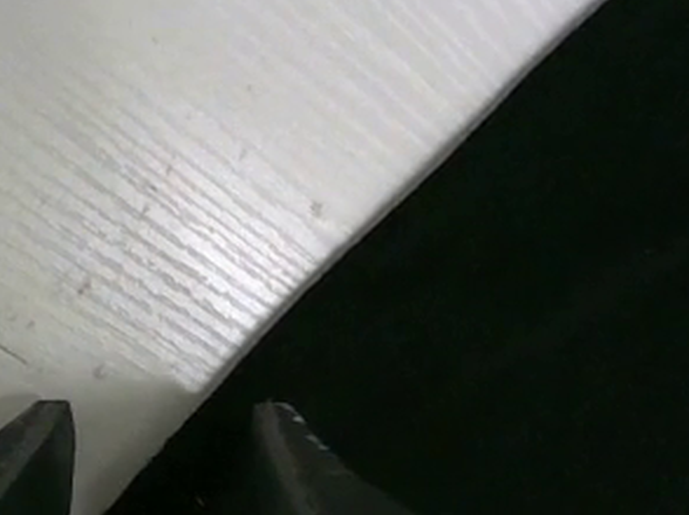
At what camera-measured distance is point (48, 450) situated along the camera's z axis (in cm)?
12.5

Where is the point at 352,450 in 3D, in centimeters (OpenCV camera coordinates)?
(0.1, 3.7, 17.6)

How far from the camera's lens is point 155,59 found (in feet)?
0.51

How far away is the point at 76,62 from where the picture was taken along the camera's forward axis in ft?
0.48

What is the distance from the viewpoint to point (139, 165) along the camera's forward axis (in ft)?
0.50

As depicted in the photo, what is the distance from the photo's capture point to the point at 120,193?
151 mm

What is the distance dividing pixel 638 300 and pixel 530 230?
34 millimetres

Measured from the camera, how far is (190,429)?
0.16 metres

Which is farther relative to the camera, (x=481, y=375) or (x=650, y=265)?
(x=650, y=265)

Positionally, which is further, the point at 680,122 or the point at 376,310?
the point at 680,122

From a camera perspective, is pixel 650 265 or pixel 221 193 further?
pixel 650 265

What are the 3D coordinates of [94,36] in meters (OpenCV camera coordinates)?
(-0.041, -0.037, 0.149)

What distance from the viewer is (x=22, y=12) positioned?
142 millimetres

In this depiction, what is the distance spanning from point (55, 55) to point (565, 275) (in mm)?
115

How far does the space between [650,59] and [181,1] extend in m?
0.11

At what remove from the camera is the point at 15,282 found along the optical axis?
0.466 feet

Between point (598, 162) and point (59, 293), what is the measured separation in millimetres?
119

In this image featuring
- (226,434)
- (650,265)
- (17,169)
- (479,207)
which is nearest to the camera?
(17,169)

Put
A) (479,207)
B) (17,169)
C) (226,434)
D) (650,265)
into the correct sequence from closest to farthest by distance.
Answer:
(17,169) → (226,434) → (479,207) → (650,265)

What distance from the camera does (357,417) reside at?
17.6cm

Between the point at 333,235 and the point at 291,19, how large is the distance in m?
0.04

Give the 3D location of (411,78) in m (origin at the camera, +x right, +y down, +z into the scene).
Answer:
(0.012, -0.034, 0.181)

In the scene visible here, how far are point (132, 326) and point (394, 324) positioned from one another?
5.3 cm
